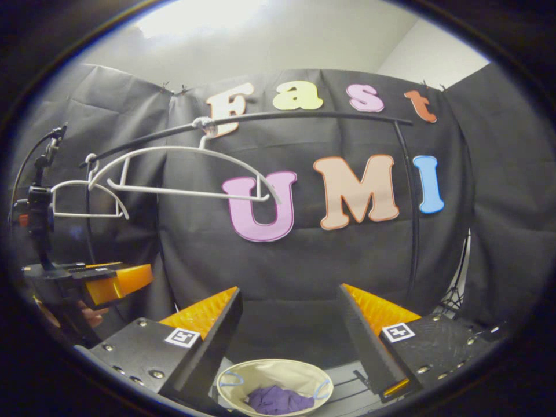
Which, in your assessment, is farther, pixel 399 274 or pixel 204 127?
pixel 399 274

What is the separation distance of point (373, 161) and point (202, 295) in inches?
39.45

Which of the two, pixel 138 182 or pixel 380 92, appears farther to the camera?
pixel 380 92

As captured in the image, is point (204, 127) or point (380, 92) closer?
point (204, 127)

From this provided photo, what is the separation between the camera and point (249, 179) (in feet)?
2.511

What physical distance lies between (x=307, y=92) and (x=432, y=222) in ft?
3.136

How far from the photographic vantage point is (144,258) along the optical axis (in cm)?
64.9

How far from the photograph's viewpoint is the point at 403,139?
0.386 m

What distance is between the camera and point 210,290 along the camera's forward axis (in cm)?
72.2

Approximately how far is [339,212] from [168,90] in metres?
1.316

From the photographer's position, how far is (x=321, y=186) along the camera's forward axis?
70.8cm

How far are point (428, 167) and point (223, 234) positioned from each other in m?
1.018

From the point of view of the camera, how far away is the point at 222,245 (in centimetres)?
75.0

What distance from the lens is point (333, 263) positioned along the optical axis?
70.2 cm

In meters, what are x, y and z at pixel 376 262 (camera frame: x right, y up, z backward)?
(0.410, -0.257, -0.672)

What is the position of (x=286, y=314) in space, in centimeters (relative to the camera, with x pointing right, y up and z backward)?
(3.2, -53.4, -70.1)

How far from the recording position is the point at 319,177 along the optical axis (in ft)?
2.325
